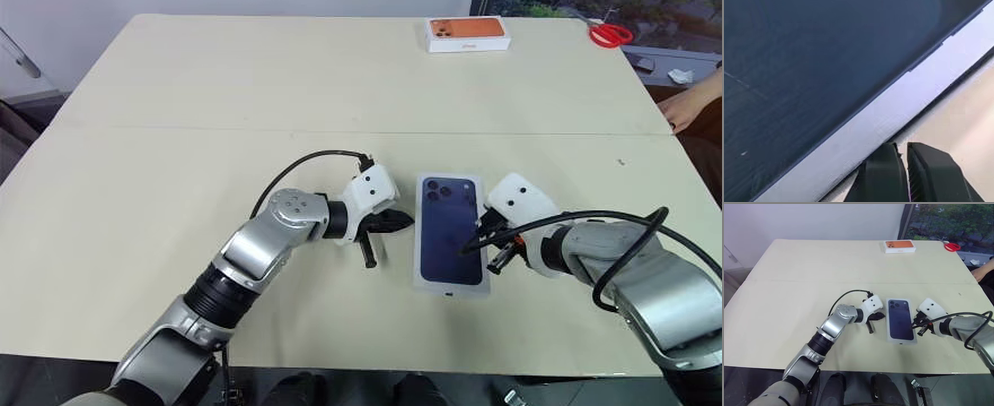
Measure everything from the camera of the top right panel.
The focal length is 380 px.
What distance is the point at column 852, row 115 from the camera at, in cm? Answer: 9.1cm.
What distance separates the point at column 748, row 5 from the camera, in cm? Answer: 9.7cm.
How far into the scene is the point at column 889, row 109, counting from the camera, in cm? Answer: 9.0cm.
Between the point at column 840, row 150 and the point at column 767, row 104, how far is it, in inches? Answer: 0.9in.
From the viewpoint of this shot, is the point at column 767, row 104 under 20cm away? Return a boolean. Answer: True
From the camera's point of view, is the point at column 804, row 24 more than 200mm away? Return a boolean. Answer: False
